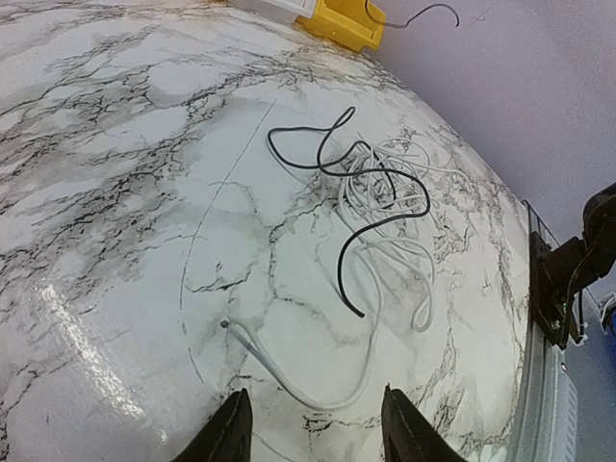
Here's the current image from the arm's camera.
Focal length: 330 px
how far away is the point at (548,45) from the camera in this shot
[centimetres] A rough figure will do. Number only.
36

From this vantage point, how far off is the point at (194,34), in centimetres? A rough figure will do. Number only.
25

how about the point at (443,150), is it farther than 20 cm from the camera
yes

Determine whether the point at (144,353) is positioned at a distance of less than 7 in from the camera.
yes

